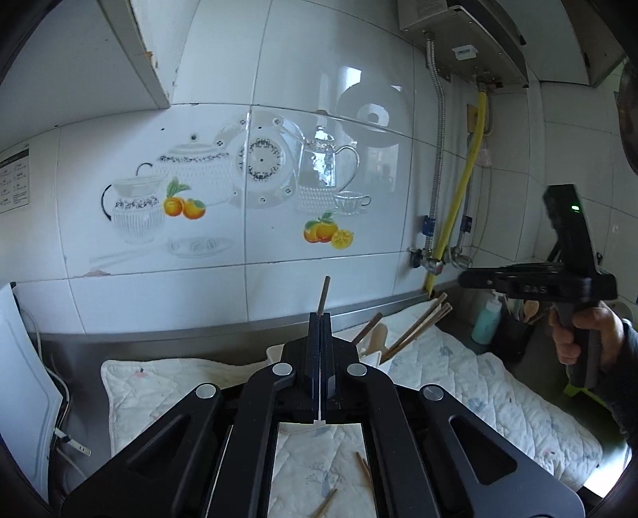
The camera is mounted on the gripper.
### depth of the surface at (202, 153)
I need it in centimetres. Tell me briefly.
Roughly 29.8cm.

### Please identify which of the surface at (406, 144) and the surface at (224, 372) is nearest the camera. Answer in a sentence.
That's the surface at (224, 372).

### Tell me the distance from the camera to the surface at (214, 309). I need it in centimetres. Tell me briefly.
Looks like 37.9cm.

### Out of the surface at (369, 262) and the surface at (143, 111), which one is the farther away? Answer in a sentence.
The more distant is the surface at (369, 262).

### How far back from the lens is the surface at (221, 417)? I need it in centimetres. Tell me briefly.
Somewhere near 6.3cm.

